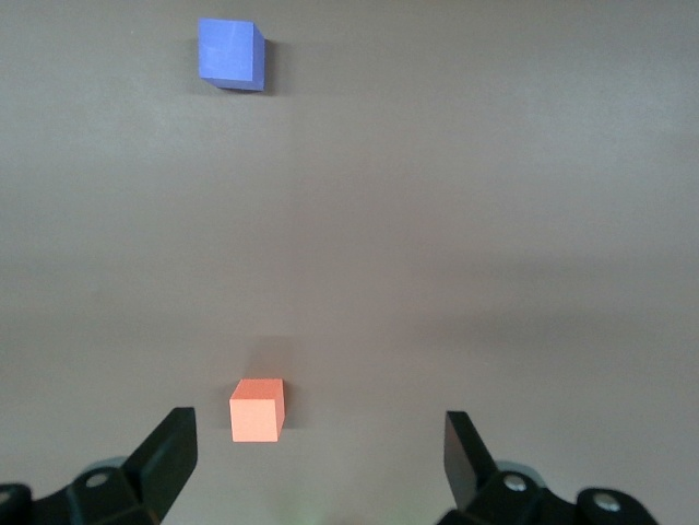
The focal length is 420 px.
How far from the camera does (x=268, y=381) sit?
60.6 cm

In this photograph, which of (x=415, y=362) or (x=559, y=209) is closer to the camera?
(x=559, y=209)

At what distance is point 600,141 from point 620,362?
314 millimetres

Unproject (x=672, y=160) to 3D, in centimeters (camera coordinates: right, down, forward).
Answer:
(41.4, -13.4, 54.1)

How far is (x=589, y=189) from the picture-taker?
1.802 feet

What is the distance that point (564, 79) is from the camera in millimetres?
520

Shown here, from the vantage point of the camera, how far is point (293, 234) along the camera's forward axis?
1.846ft

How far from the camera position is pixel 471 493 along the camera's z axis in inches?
4.65

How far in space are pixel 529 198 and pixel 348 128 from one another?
252 millimetres

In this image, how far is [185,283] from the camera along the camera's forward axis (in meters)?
0.578

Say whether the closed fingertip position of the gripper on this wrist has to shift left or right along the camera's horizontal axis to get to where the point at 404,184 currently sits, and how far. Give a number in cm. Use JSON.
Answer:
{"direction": "right", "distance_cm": 7.9}

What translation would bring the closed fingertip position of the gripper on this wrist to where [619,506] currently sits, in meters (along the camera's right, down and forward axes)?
(0.070, -0.006, -0.071)

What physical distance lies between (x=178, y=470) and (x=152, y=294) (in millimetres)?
497

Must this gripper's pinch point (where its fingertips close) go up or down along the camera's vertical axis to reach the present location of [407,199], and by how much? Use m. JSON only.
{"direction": "up", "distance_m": 0.144}

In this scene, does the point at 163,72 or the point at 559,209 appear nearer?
the point at 163,72

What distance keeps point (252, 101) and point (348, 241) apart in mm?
214

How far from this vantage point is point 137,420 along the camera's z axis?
2.052 feet

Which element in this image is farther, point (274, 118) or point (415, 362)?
point (415, 362)

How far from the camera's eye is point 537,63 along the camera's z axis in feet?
1.691

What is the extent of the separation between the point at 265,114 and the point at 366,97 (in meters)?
0.127

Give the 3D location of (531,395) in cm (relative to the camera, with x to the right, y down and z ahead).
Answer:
(26.2, 19.2, 61.5)

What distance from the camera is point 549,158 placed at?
540 millimetres

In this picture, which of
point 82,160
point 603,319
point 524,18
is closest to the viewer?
point 524,18

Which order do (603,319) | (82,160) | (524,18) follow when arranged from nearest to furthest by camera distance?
(524,18)
(82,160)
(603,319)

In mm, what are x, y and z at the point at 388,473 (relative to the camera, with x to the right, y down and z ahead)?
(55, 320, 645)

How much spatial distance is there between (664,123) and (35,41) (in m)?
0.786

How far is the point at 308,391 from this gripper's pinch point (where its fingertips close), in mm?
470
